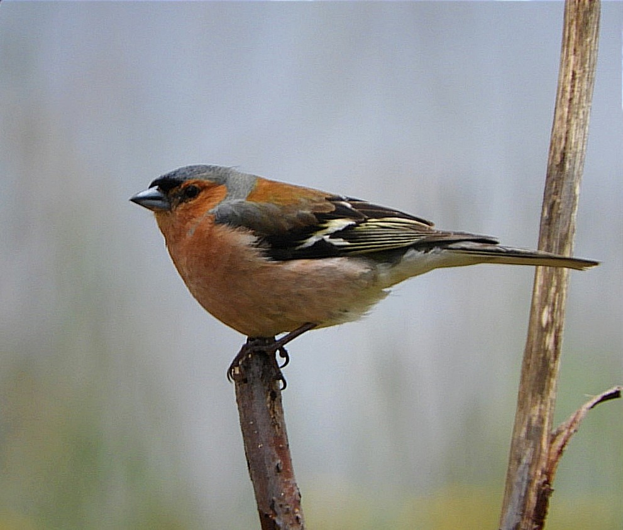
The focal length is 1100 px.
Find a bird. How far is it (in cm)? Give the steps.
Position in the image: (299, 252)
Endpoints: (129, 199), (595, 265)
Size in the image = √((595 − 129)² + (265 − 199)²) = 471 px
Actual size ≈ 14.6 cm
Distance from the camera = focal length × actual size ÷ size in the image = 1100 × 14.6 ÷ 471 = 34.1 cm
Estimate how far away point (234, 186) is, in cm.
36.3
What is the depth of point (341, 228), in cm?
34.6
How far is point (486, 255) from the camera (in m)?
0.321
